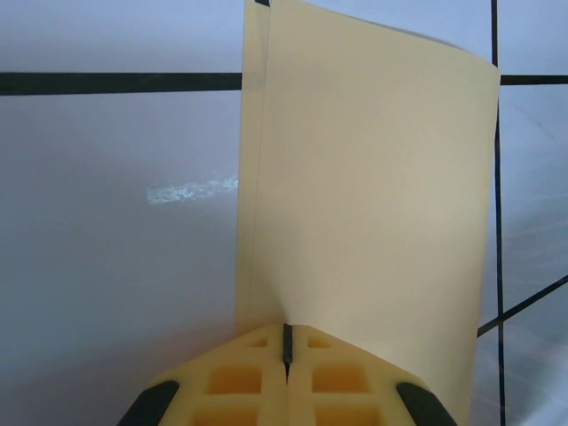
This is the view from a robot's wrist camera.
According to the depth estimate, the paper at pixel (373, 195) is one hundred five millimetres from the camera.
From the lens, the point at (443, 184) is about one hundred twenty-one millimetres away.
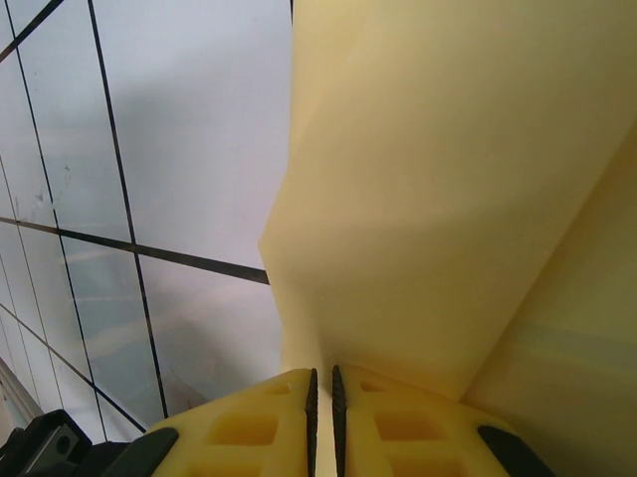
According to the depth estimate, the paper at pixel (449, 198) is sixty-five millimetres from the camera.
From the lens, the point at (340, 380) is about eighty-three millimetres away.
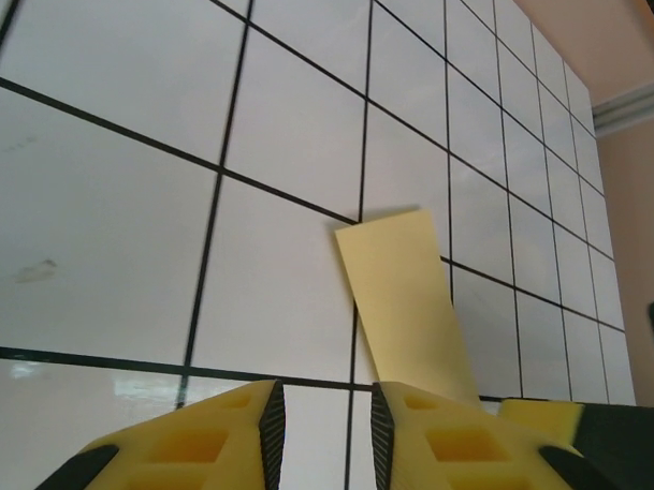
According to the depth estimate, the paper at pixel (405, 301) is two hundred eighty-eight millimetres from the camera.
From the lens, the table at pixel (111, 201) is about one hundred seventy-nine millimetres away.
